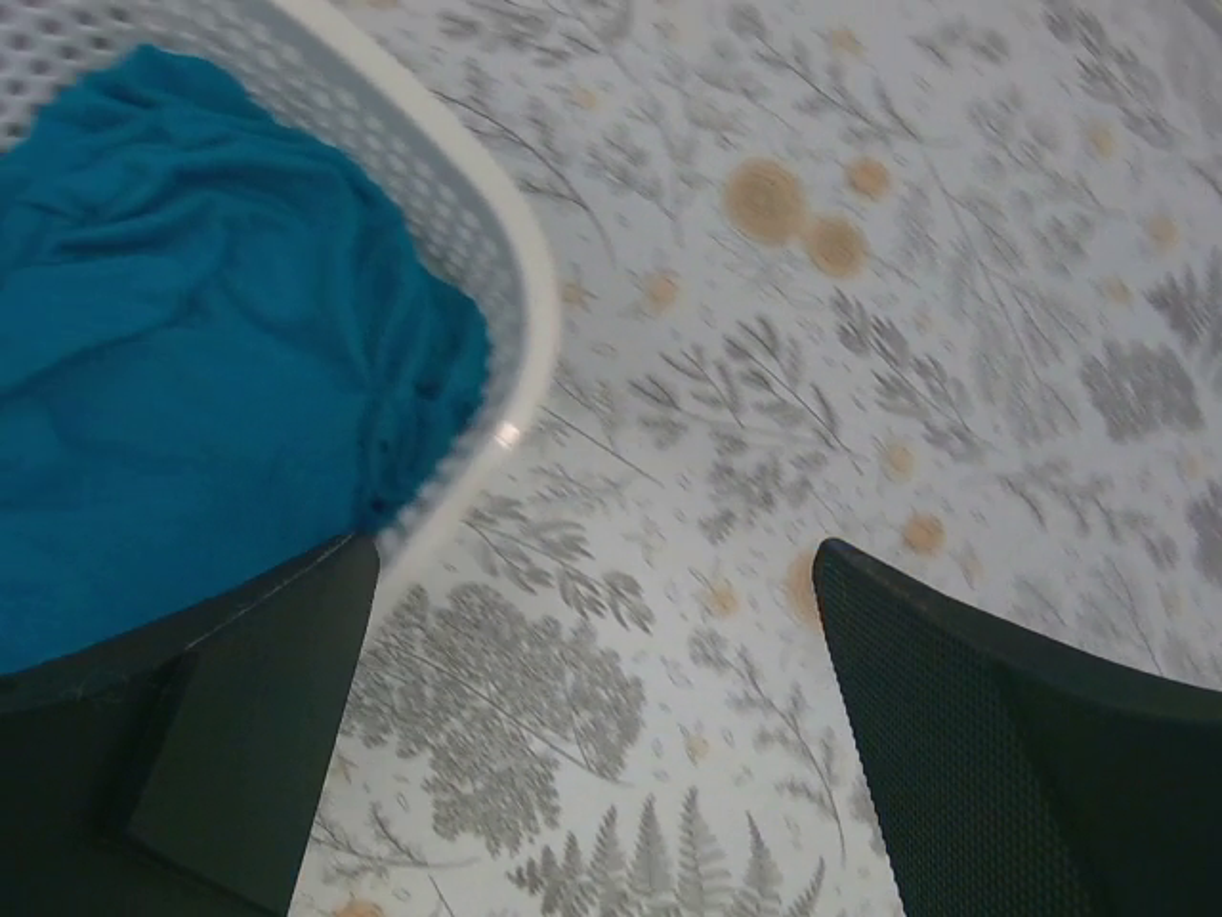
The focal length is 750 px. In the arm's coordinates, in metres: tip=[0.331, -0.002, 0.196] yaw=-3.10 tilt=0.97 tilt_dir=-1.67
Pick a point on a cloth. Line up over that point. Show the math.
Cloth: at (239, 371)
Where the gripper would land: (511, 536)
Gap right in the image ≈ -0.107 m
Gap up in the image ≈ 0.063 m
Image right, in the arm's axes = (cos(yaw), sin(yaw)) = (cos(-3.10), sin(-3.10)) = (-0.999, -0.042)
Image up, in the arm's axes = (-sin(yaw), cos(yaw)) = (0.042, -0.999)
Move = gap right × image right + gap up × image up = -0.107 × (-0.999, -0.042) + 0.063 × (0.042, -0.999) = (0.110, -0.058) m
Goal = tip + move = (0.331, -0.002) + (0.110, -0.058) = (0.441, -0.060) m
Length of the move = √(0.110² + (-0.058)²) = 0.124 m
Already lined up (within 0.02 m)? 0.124 ≥ 0.02, so no
